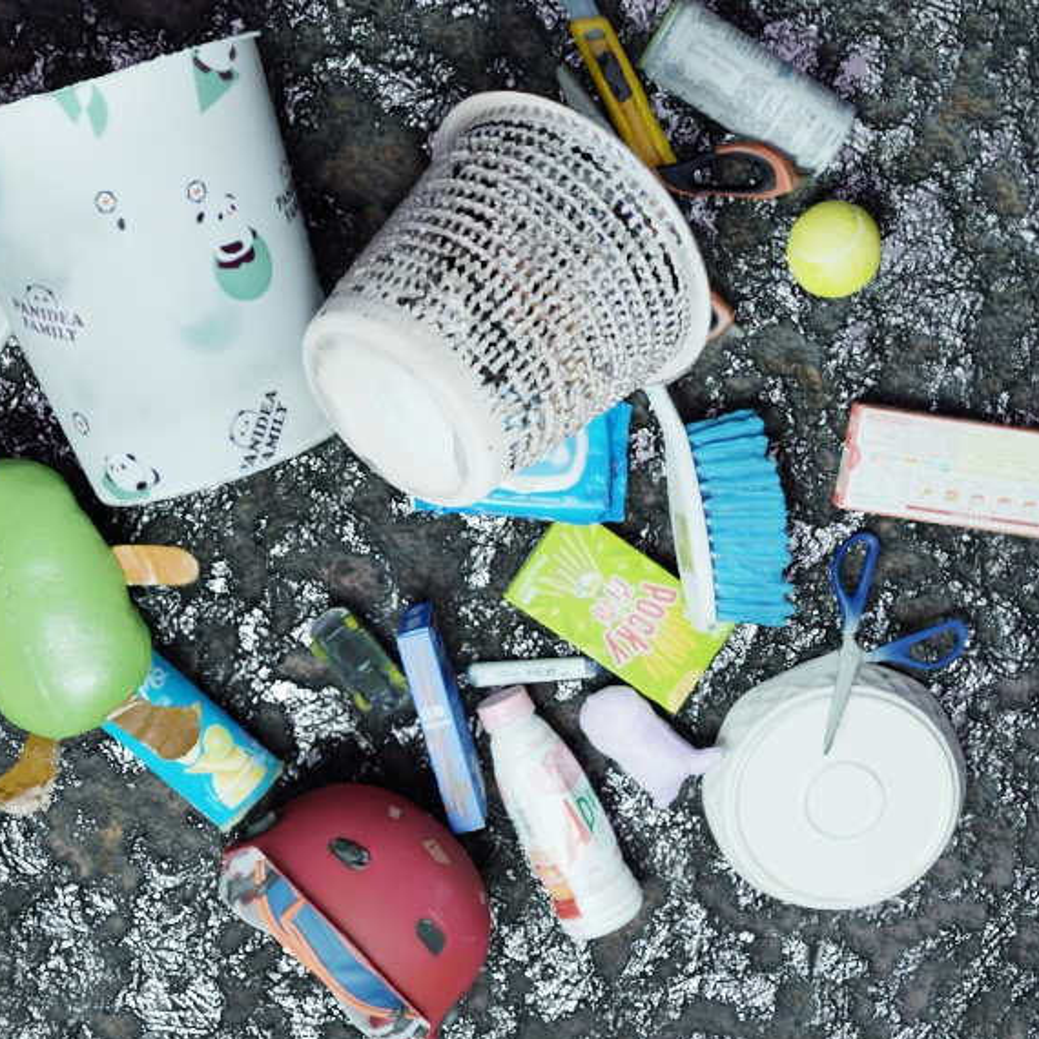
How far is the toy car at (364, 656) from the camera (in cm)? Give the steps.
Opposite edges: (321, 614), (398, 712)
Physical size parallel to the image plane: about 9.4 cm
Apparent size = sqrt((398 - 321)^2 + (712 - 614)^2) = 125 px
Focal length: about 1670 px
Distance = focal length * physical size / apparent size = 1670 * 9.4 / 125 = 125.6 cm
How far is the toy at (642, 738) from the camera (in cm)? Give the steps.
Opposite edges: (594, 691), (688, 778)
Physical size parallel to the image plane: about 9.7 cm
Apparent size = sqrt((688 - 594)^2 + (778 - 691)^2) = 128 px
Distance = focal length * physical size / apparent size = 1670 * 9.7 / 128 = 126.6 cm
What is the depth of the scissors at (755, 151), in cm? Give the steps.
Opposite edges: (563, 65), (724, 334)
Physical size parallel to the image plane: about 21.8 cm
Apparent size = sqrt((724 - 563)^2 + (334 - 65)^2) = 313 px
Distance = focal length * physical size / apparent size = 1670 * 21.8 / 313 = 116.3 cm
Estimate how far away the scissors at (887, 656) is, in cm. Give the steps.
Opposite edges: (835, 551), (834, 744)
Physical size parallel to the image plane: about 14.3 cm
Apparent size = sqrt((835 - 834)^2 + (744 - 551)^2) = 193 px
Distance = focal length * physical size / apparent size = 1670 * 14.3 / 193 = 123.7 cm
